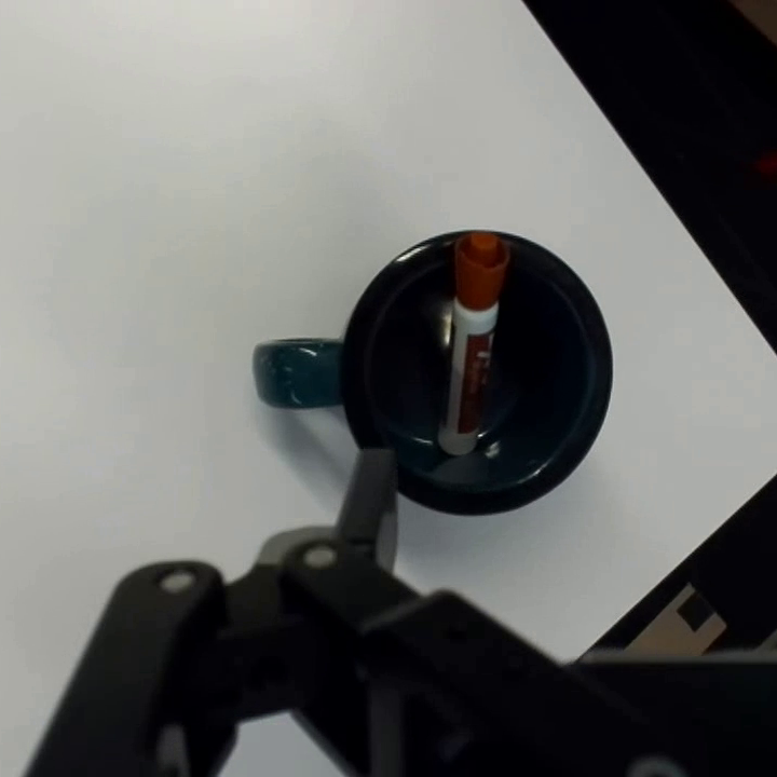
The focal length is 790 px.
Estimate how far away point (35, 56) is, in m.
0.33
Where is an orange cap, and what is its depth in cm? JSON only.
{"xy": [480, 251], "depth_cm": 26.8}
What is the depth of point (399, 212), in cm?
36.5
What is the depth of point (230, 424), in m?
0.36
